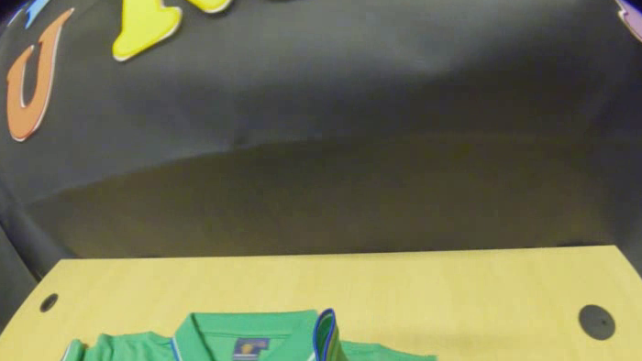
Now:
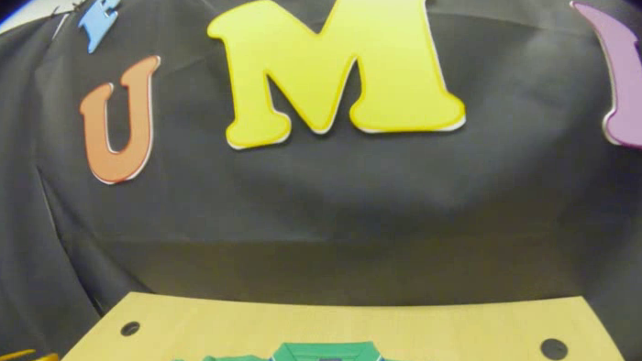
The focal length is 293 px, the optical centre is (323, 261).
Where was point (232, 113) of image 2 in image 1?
[120, 26]
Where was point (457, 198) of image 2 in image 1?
[434, 67]
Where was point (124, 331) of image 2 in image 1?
[43, 306]
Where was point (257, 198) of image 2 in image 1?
[143, 112]
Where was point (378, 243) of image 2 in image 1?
[312, 149]
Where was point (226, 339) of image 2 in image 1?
[133, 310]
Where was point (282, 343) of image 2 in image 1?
[189, 313]
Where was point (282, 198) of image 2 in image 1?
[171, 103]
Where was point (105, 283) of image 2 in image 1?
[44, 256]
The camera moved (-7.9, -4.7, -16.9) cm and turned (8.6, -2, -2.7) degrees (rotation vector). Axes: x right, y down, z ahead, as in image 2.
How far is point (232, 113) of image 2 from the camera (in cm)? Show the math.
Match in image 1: (120, 26)
Lens distortion: too large to triangulate
Estimated depth ≈ 37.9 cm
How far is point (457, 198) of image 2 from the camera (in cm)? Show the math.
Match in image 1: (434, 67)
Lens distortion: too large to triangulate
Estimated depth ≈ 36.5 cm
